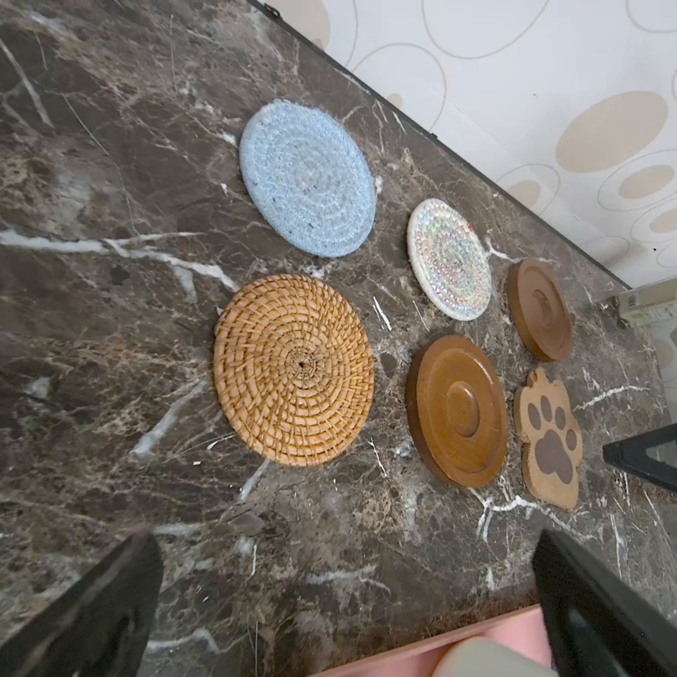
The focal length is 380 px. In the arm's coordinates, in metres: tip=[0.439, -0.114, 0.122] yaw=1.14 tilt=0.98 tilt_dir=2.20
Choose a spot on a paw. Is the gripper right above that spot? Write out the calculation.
Paw: pixel (547, 426)
Spot straight below the gripper: (205, 525)
Offset right in the picture ≈ 0.317 m
Offset up in the picture ≈ 0.064 m
Picture right, in the arm's axes = (cos(yaw), sin(yaw)) = (cos(1.14), sin(1.14)) = (0.418, 0.909)
Picture up, in the arm's axes = (-sin(yaw), cos(yaw)) = (-0.909, 0.418)
Move = offset right * picture right + offset up * picture up = 0.317 * (0.418, 0.909) + 0.064 * (-0.909, 0.418) = (0.074, 0.315) m
New position = tip + move = (0.439, -0.114) + (0.074, 0.315) = (0.513, 0.201) m
Distance to move = sqrt(0.074^2 + 0.315^2) = 0.324 m
Lined up (within 0.02 m)? 0.324 >= 0.02, so no
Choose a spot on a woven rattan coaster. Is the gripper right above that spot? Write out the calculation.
Woven rattan coaster: pixel (291, 342)
Spot straight below the gripper: (205, 525)
Offset right in the picture ≈ 0.037 m
Offset up in the picture ≈ 0.090 m
Picture right, in the arm's axes = (cos(yaw), sin(yaw)) = (cos(1.14), sin(1.14)) = (0.418, 0.909)
Picture up, in the arm's axes = (-sin(yaw), cos(yaw)) = (-0.909, 0.418)
Move = offset right * picture right + offset up * picture up = 0.037 * (0.418, 0.909) + 0.090 * (-0.909, 0.418) = (-0.066, 0.071) m
New position = tip + move = (0.439, -0.114) + (-0.066, 0.071) = (0.373, -0.043) m
Distance to move = sqrt((-0.066)^2 + 0.071^2) = 0.097 m
Lined up (within 0.02 m)? 0.097 >= 0.02, so no
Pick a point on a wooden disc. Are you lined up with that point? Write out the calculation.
Wooden disc: pixel (457, 410)
Spot straight below the gripper: (205, 525)
Offset right in the picture ≈ 0.183 m
Offset up in the picture ≈ 0.066 m
Picture right, in the arm's axes = (cos(yaw), sin(yaw)) = (cos(1.14), sin(1.14)) = (0.418, 0.909)
Picture up, in the arm's axes = (-sin(yaw), cos(yaw)) = (-0.909, 0.418)
Move = offset right * picture right + offset up * picture up = 0.183 * (0.418, 0.909) + 0.066 * (-0.909, 0.418) = (0.016, 0.194) m
New position = tip + move = (0.439, -0.114) + (0.016, 0.194) = (0.455, 0.080) m
Distance to move = sqrt(0.016^2 + 0.194^2) = 0.195 m
Lined up (within 0.02 m)? 0.195 >= 0.02, so no
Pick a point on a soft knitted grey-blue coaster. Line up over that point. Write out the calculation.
Soft knitted grey-blue coaster: pixel (306, 175)
Spot straight below the gripper: (205, 525)
Offset right in the picture ≈ 0.039 m
Offset up in the picture ≈ 0.201 m
Picture right, in the arm's axes = (cos(yaw), sin(yaw)) = (cos(1.14), sin(1.14)) = (0.418, 0.909)
Picture up, in the arm's axes = (-sin(yaw), cos(yaw)) = (-0.909, 0.418)
Move = offset right * picture right + offset up * picture up = 0.039 * (0.418, 0.909) + 0.201 * (-0.909, 0.418) = (-0.166, 0.119) m
New position = tip + move = (0.439, -0.114) + (-0.166, 0.119) = (0.273, 0.005) m
Distance to move = sqrt((-0.166)^2 + 0.119^2) = 0.204 m
Already lined up (within 0.02 m)? 0.204 >= 0.02, so no
